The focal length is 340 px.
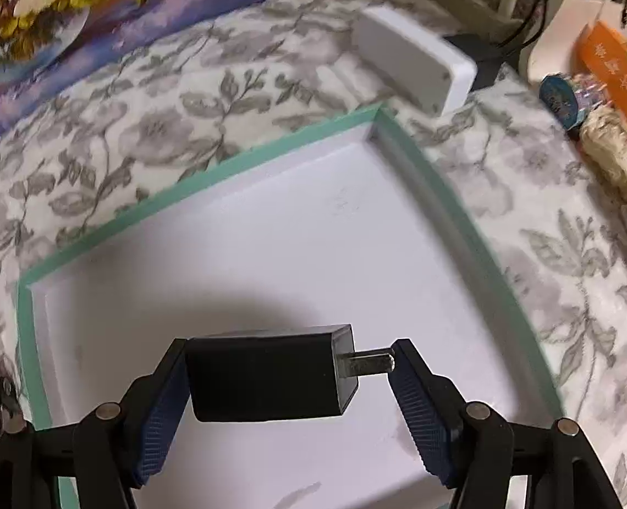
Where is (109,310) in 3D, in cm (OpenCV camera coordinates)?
(-13.6, 3.8, 19.4)

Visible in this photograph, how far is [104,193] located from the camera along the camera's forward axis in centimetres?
23.2

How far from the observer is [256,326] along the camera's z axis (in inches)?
7.33

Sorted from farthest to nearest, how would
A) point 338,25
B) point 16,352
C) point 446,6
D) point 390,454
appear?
point 446,6, point 338,25, point 16,352, point 390,454

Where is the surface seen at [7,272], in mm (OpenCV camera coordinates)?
(-273, 16, 211)

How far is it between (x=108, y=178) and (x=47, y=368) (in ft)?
0.520

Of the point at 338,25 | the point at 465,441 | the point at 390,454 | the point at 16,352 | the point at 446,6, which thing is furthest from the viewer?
the point at 446,6

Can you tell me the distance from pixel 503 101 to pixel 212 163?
0.254m

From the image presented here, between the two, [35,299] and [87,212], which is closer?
[35,299]

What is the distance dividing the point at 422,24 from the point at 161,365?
0.382 m

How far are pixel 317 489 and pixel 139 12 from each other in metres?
0.463

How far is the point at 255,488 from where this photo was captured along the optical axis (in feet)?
0.500

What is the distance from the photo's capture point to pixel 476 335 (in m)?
0.176

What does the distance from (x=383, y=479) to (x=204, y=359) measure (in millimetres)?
126

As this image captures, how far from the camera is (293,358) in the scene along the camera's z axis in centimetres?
9.7

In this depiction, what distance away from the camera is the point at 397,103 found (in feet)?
0.801

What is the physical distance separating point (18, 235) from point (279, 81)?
0.281m

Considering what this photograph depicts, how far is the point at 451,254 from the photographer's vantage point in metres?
0.193

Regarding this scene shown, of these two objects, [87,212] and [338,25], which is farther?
[338,25]

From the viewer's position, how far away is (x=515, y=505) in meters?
0.135

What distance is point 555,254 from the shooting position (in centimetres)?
19.2

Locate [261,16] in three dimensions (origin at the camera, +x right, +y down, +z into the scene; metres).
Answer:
(-0.053, -0.266, 0.306)

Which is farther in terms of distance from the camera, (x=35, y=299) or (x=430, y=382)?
(x=35, y=299)
